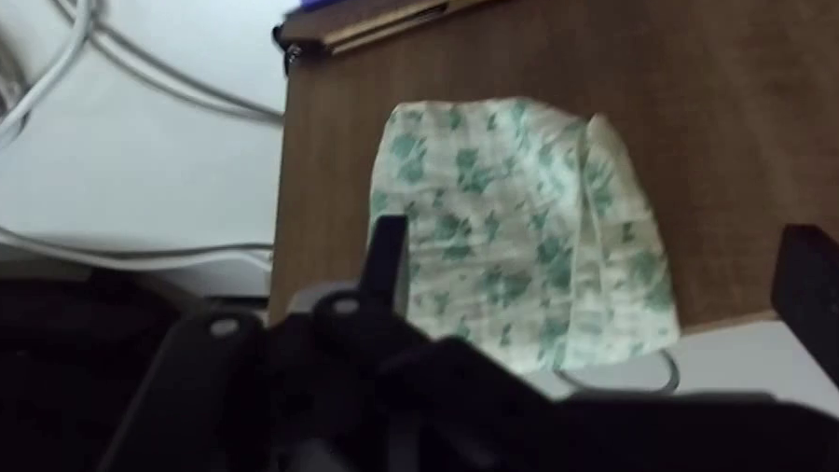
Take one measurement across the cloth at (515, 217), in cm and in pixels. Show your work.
Actual size ≈ 13.7 cm
Opposite edges: (502, 98), (534, 373)
Size in the image = √((534 - 502)² + (373 - 98)²) = 277 px
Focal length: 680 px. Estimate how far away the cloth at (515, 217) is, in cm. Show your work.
Depth = focal length × actual size / size in the image = 680 × 13.7 / 277 = 33.6 cm
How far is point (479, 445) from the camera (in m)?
0.079
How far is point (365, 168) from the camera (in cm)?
39.2
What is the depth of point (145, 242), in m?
0.614
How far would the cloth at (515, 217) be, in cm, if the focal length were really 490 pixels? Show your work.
Depth = focal length × actual size / size in the image = 490 × 13.7 / 277 = 24.2 cm
